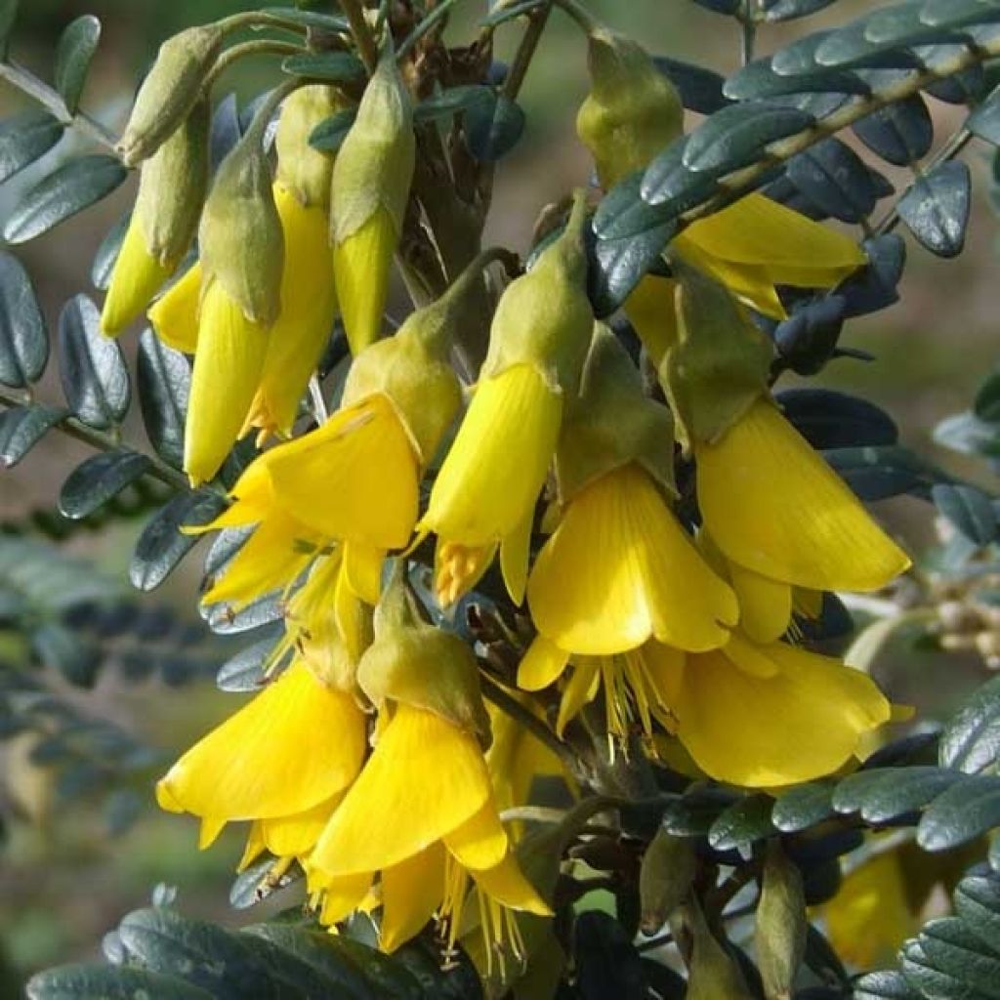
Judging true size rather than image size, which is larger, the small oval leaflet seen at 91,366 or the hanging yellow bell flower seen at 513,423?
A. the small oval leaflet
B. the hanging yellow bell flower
B
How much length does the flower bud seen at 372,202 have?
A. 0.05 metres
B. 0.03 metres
B
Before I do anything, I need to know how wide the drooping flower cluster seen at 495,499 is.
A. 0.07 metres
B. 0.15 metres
A
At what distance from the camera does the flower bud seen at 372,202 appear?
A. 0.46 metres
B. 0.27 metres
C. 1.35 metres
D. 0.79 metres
B
